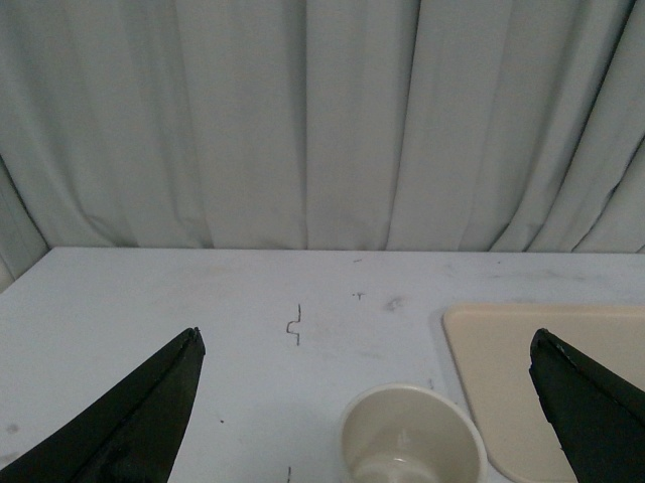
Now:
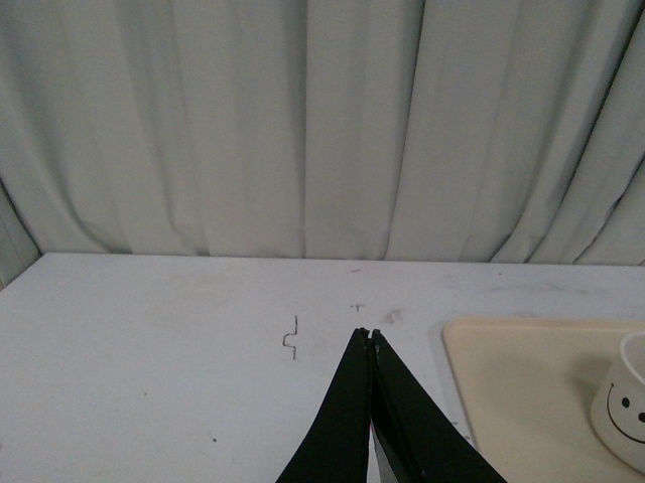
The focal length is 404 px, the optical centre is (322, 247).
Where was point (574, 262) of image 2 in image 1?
[573, 249]
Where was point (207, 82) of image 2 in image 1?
[209, 76]
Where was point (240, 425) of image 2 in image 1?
[246, 407]
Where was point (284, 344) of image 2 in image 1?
[288, 331]
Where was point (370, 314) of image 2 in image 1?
[371, 302]
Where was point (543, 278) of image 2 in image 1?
[542, 266]
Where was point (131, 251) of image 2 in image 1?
[137, 244]
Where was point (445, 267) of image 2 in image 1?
[445, 256]
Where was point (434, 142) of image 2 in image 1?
[432, 132]
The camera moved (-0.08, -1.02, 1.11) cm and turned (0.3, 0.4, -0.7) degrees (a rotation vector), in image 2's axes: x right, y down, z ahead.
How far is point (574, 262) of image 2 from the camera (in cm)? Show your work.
Same point in image 1: (573, 249)
Lens distortion: small
Corrected for the turn = (573, 249) rotated by (-0.3, -0.4, 0.7) degrees = (569, 254)
Shift in y = 254 − 262 = -8 px, too small to triangulate
Estimated depth ≈ 60.1 cm
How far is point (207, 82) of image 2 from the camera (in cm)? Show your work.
Same point in image 1: (209, 76)
Lens distortion: small
Corrected for the turn = (209, 76) rotated by (-0.3, -0.4, 0.7) degrees = (208, 77)
Shift in y = 77 − 82 = -5 px, too small to triangulate
Estimated depth ≈ 43.0 cm
